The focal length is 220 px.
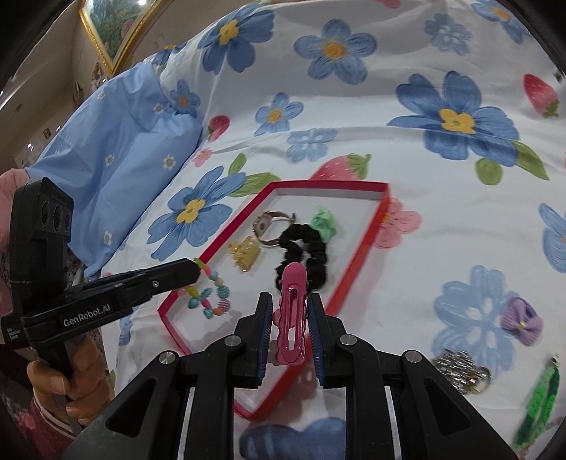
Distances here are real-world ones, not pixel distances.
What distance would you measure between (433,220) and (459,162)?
0.436ft

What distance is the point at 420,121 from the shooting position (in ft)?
1.02

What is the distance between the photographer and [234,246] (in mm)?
288

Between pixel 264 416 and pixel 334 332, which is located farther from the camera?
pixel 264 416

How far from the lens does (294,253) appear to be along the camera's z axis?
0.813 feet

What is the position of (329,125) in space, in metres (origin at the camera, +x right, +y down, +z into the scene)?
(0.087, -0.246, 0.402)

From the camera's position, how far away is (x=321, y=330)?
0.09 m

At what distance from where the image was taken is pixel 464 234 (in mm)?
179

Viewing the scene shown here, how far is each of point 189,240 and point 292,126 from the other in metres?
0.34

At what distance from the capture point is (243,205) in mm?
389

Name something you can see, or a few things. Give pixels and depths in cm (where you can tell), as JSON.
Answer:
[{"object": "colourful bead bracelet", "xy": [211, 299]}, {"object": "red-rimmed shallow box", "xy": [384, 209], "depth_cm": 23.6}, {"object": "purple bow", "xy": [522, 322]}, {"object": "blue pillow", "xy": [117, 166], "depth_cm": 58.1}, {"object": "pink hair clip", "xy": [292, 318], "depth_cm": 11.4}, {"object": "black scrunchie", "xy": [304, 253], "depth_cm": 25.1}]

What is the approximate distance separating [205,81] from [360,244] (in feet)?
2.23

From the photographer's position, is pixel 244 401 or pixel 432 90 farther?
pixel 432 90

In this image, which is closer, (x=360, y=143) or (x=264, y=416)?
(x=264, y=416)

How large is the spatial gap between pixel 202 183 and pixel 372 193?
0.42 m

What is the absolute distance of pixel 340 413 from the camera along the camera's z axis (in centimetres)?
12.8

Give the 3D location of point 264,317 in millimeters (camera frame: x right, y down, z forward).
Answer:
(-11, 34, 97)

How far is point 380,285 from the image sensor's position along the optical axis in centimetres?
19.4
